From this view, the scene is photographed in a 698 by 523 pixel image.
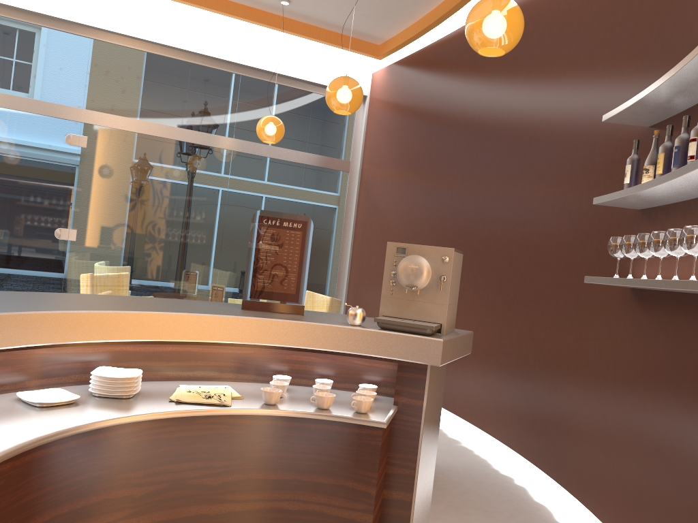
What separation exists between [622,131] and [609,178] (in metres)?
0.28

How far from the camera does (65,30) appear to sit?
6295mm

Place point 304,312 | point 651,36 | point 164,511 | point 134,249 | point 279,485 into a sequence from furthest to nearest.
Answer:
point 134,249, point 651,36, point 304,312, point 279,485, point 164,511

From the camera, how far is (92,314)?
1882 millimetres

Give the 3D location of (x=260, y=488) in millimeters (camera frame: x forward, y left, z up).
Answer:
(2036, 297, -766)

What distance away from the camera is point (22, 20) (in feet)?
20.1

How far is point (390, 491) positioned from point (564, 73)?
3328 mm

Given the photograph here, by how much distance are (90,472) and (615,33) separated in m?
3.72

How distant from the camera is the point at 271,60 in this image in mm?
7196

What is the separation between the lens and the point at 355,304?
755 centimetres

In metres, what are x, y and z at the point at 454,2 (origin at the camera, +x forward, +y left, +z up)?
(5.69, -1.00, 2.44)

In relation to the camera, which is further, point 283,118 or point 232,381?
point 283,118

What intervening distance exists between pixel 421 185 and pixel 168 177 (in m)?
2.85

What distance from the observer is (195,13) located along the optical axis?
262 inches

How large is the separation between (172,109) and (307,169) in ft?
5.68

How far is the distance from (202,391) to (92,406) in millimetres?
390

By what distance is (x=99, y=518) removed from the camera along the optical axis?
5.68 feet

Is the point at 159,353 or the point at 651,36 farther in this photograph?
the point at 651,36

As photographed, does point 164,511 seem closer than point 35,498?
No

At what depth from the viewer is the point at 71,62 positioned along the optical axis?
6.34 meters

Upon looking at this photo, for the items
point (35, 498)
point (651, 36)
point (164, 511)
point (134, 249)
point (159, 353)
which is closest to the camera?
point (35, 498)

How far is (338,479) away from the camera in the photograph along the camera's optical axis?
206 cm

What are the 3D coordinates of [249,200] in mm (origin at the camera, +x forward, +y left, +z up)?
(7248, 1197, 732)
